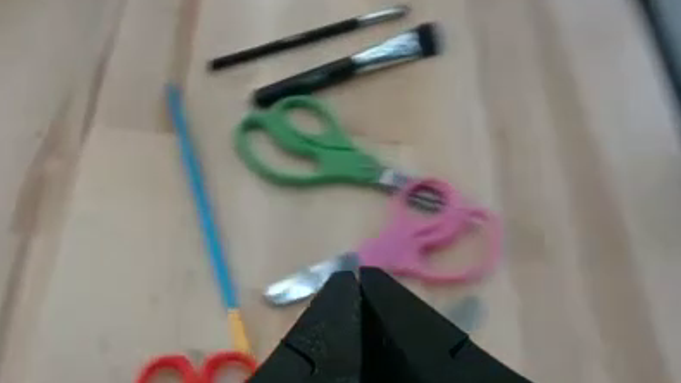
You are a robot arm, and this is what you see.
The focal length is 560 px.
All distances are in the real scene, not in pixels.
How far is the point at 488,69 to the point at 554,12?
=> Approximately 9 centimetres
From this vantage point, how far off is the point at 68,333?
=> Approximately 23 centimetres
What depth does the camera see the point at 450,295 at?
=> Approximately 28 centimetres
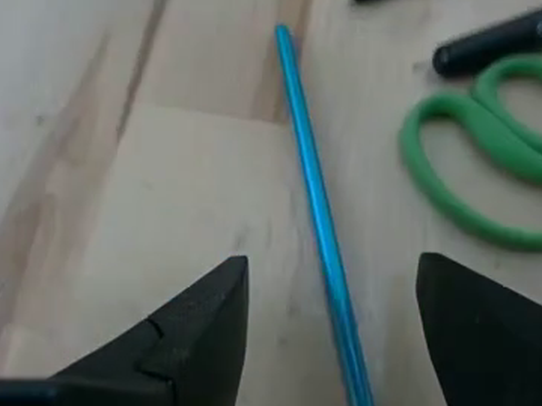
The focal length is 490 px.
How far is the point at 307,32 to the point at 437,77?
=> Approximately 4 centimetres
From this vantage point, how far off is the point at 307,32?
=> Approximately 14 centimetres
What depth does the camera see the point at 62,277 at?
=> Approximately 12 centimetres
